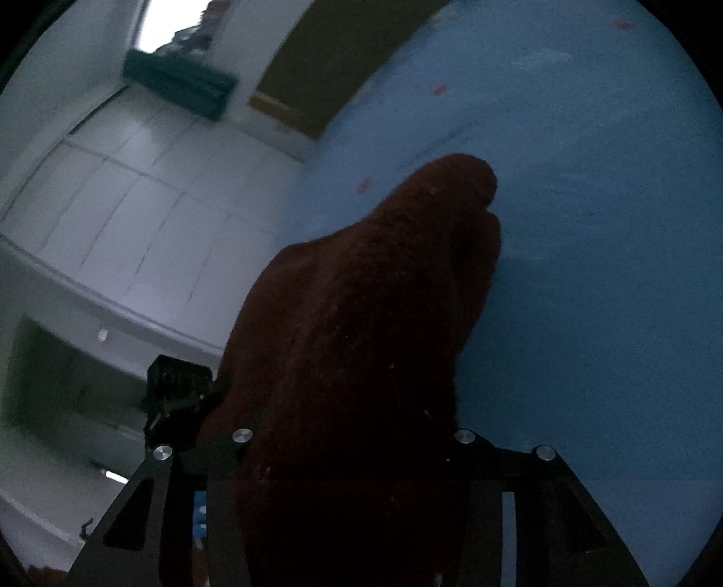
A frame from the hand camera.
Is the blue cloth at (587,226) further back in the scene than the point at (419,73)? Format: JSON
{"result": false}

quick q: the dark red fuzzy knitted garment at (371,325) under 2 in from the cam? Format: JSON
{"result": false}

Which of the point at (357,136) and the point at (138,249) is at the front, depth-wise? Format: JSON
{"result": "point at (357,136)"}

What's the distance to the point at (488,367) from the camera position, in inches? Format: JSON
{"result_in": 6.6}

